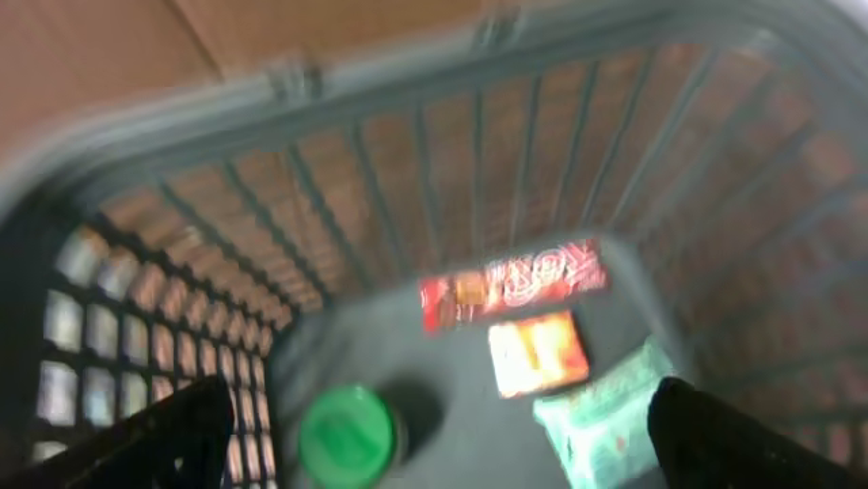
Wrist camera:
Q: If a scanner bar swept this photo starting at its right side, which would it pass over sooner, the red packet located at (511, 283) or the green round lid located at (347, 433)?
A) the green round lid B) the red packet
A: B
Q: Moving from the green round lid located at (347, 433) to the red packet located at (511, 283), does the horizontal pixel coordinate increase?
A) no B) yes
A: B
